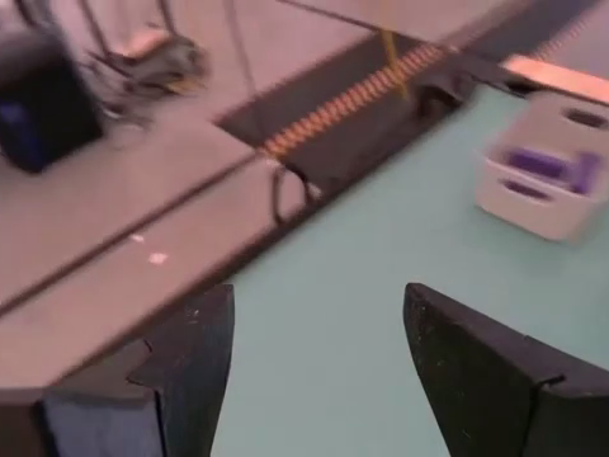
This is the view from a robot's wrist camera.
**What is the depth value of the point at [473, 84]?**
approximately 724 millimetres

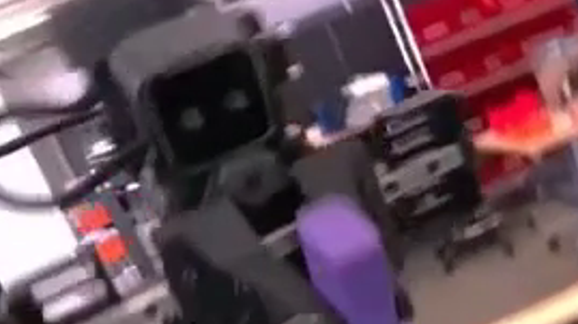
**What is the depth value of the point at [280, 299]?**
approximately 217 millimetres

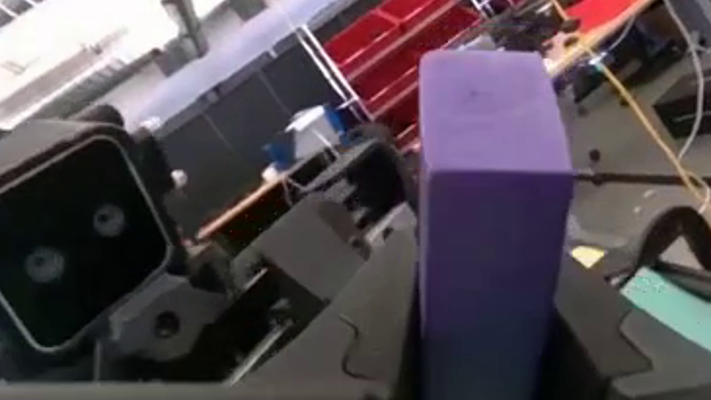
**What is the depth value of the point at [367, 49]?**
approximately 3949 millimetres

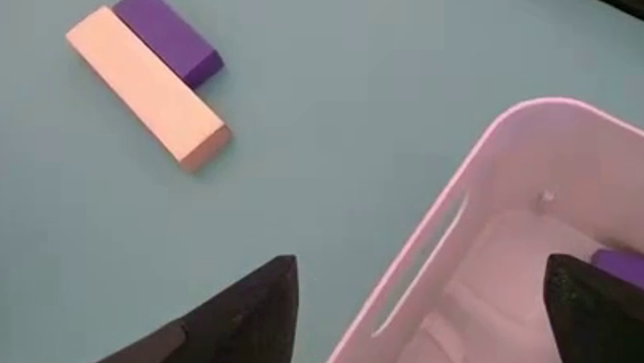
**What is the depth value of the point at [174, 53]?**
approximately 297 millimetres

